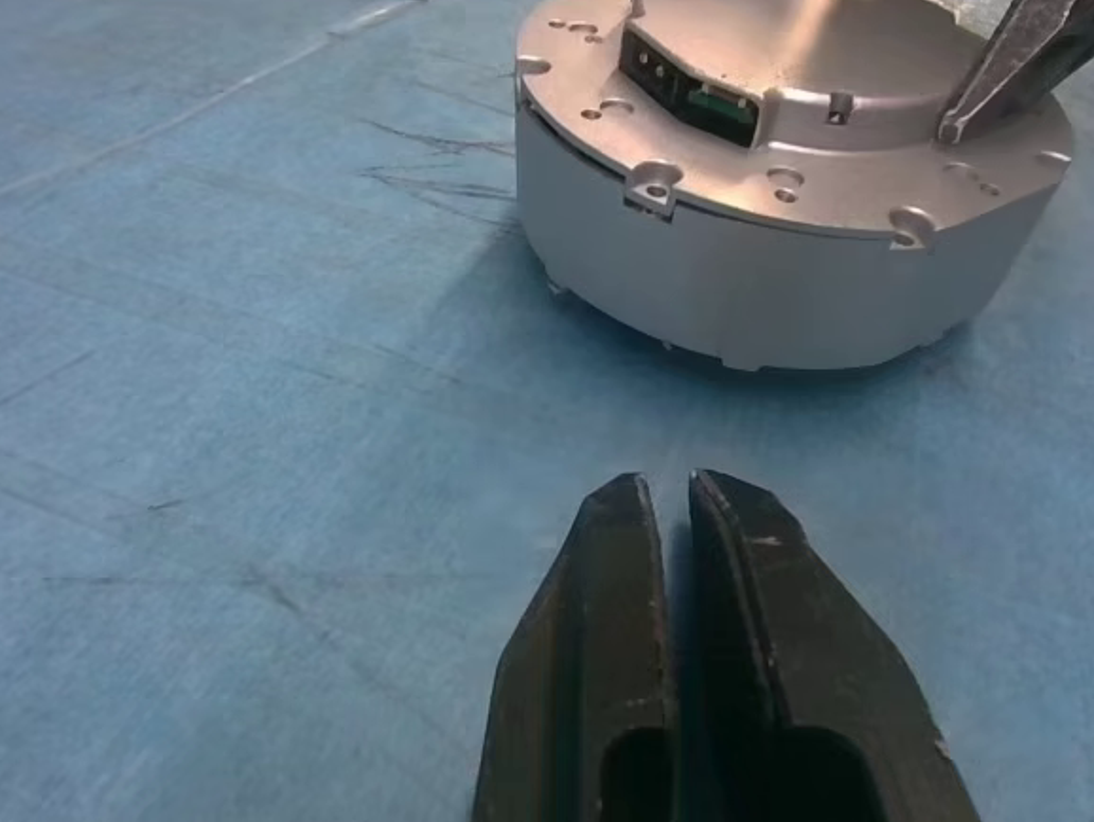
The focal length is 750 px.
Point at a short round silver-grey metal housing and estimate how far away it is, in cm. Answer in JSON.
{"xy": [784, 216], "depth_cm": 9.8}
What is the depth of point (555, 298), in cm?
14.0
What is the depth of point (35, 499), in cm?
10.5
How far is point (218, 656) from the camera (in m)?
0.092
